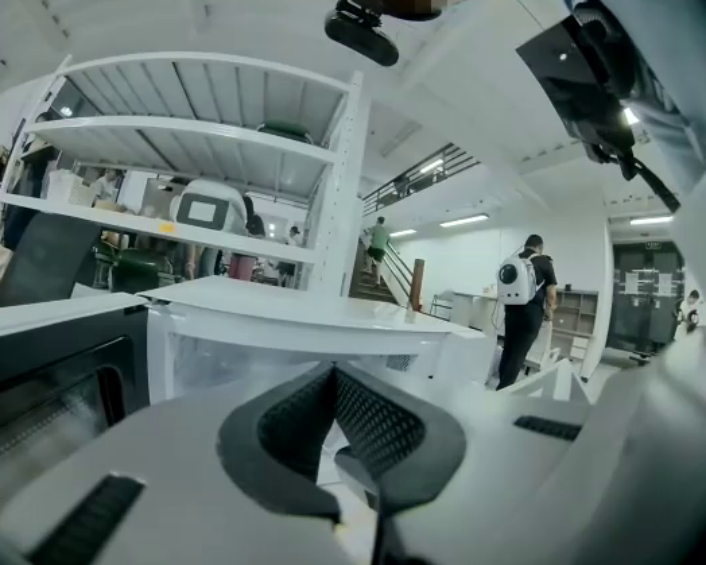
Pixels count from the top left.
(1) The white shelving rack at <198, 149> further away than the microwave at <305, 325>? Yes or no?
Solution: Yes
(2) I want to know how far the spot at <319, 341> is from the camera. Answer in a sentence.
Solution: The spot at <319, 341> is at a depth of 194 mm.
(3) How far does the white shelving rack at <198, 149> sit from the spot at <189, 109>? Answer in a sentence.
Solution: Measured point to point, the spot at <189, 109> and the white shelving rack at <198, 149> are 581 mm apart.
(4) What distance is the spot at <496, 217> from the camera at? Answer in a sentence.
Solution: The distance from the camera to the spot at <496, 217> is 3560 mm.
